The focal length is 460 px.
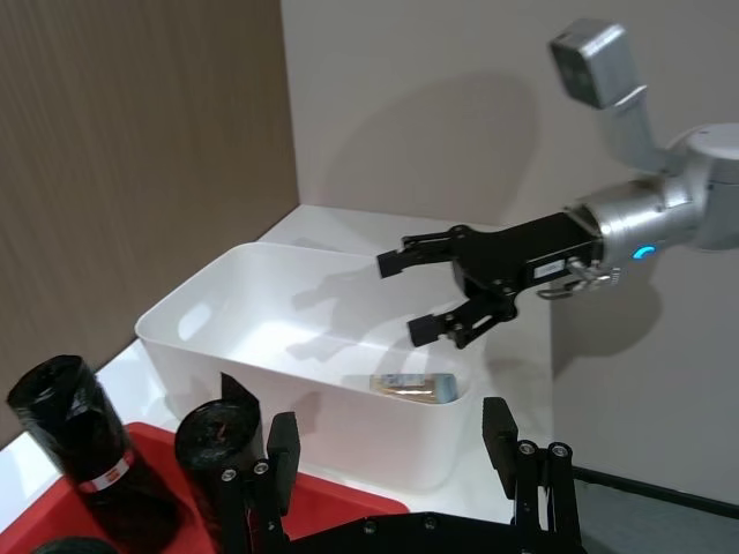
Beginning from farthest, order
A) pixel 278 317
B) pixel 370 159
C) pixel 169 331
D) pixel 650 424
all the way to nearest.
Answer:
pixel 650 424, pixel 370 159, pixel 278 317, pixel 169 331

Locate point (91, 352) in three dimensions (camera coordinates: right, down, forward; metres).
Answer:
(-0.315, 0.092, 0.509)

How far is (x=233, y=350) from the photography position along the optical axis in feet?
1.737

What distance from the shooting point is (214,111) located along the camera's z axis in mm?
655

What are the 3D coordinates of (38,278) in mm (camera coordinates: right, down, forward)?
(-323, 8, 437)

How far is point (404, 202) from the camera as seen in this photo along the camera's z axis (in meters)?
0.881

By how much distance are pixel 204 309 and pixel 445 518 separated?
0.408 metres

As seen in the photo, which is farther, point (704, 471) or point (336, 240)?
point (704, 471)

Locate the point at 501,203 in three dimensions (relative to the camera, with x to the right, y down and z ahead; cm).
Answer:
(23.8, -12.2, 82.6)

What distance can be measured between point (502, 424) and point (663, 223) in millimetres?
236

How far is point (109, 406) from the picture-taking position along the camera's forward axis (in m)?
0.289

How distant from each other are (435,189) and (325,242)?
0.766 feet

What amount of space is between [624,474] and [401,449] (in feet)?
3.064

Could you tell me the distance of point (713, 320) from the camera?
820 mm

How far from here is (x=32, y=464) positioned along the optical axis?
1.356 feet

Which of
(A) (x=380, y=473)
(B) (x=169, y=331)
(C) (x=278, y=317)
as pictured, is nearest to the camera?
(A) (x=380, y=473)

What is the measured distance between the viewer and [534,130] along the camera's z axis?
2.485ft

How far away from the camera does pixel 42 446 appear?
0.871 feet

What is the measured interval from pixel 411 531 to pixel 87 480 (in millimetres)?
250

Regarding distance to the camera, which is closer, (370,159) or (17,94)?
(17,94)

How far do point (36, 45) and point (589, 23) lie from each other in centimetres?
45.6

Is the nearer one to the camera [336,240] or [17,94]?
[17,94]

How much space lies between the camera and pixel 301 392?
0.348m
